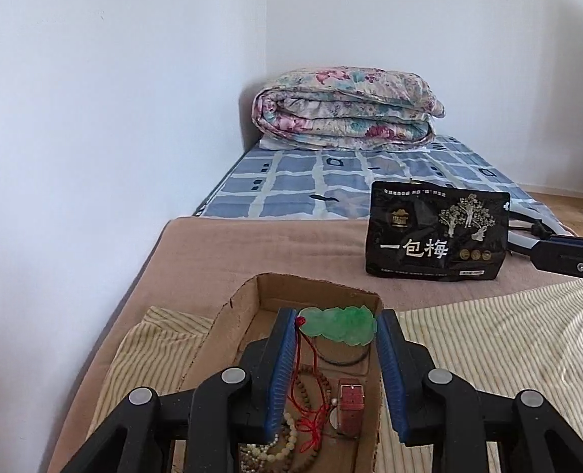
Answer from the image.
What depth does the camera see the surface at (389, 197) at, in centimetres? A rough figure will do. 45 centimetres
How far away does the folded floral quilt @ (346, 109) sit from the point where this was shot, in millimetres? 1104 millimetres
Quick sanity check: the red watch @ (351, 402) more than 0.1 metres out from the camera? yep
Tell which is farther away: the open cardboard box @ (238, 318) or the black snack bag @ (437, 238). the black snack bag
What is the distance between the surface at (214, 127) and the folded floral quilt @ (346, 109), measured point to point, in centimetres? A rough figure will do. 52 centimetres
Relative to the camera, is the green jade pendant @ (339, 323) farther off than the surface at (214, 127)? nope
